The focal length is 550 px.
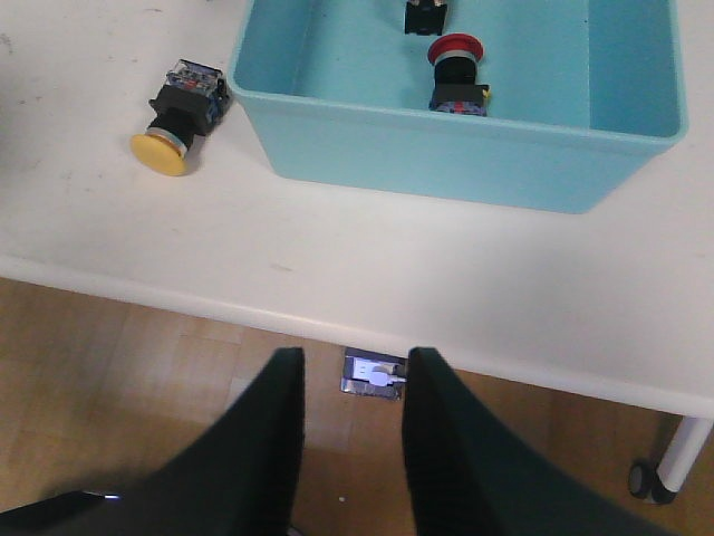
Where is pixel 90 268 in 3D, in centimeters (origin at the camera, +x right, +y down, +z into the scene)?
(-17.1, 0.9, 36.1)

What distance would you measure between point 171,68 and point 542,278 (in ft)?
1.03

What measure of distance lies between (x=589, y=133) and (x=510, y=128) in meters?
0.04

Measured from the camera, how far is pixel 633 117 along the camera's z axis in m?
0.33

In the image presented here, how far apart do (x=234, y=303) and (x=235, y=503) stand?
0.983ft

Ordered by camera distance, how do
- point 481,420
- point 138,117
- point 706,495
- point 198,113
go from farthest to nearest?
1. point 706,495
2. point 138,117
3. point 198,113
4. point 481,420

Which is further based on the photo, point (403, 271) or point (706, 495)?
point (706, 495)

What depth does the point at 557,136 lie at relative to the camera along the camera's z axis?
0.28 meters

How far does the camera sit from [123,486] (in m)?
0.99

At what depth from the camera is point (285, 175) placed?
0.38m

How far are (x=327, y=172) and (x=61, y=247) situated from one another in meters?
0.18

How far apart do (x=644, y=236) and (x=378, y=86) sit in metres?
0.21

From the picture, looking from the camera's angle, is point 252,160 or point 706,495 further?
point 706,495

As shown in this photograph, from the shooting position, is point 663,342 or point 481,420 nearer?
point 481,420

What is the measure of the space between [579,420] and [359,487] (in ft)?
1.44

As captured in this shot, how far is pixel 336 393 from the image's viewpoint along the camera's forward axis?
1.06 m

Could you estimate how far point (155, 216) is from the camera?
1.234 ft

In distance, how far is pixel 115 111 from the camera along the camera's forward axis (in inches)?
16.03

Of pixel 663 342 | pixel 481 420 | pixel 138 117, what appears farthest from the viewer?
pixel 138 117

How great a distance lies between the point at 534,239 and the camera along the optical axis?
1.208 ft

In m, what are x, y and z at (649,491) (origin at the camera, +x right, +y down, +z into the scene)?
(0.536, 0.428, 1.001)

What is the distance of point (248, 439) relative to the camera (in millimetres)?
78

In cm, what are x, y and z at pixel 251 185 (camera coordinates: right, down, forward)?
(-7.2, -4.9, 38.6)
